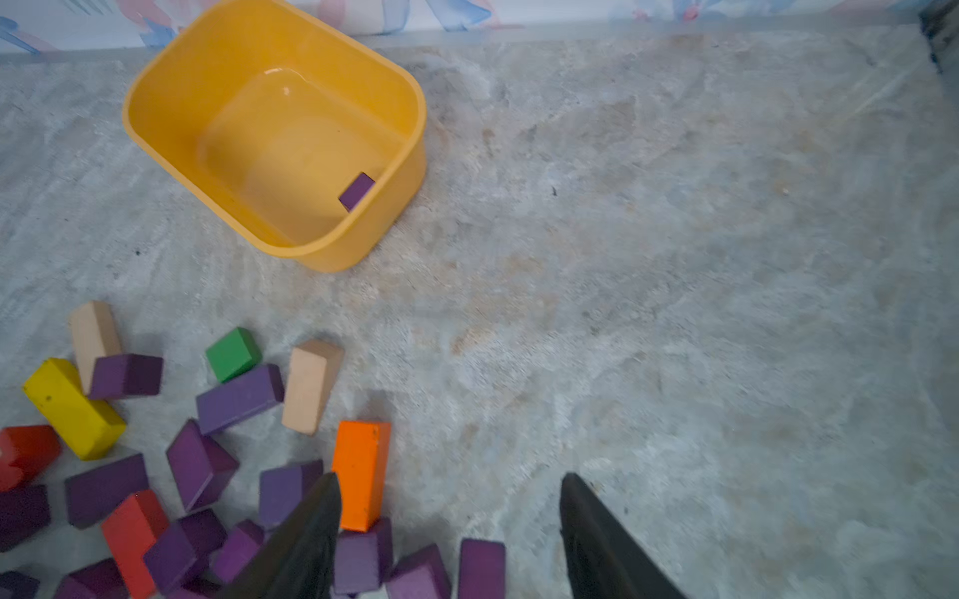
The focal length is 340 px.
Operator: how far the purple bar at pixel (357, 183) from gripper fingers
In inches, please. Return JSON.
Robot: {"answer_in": 9.2}
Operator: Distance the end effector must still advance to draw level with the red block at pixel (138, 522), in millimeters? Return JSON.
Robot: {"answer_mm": 81}
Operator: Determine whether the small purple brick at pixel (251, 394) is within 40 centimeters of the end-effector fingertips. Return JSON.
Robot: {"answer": true}
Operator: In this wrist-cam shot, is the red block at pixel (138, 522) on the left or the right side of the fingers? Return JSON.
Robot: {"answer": "left"}
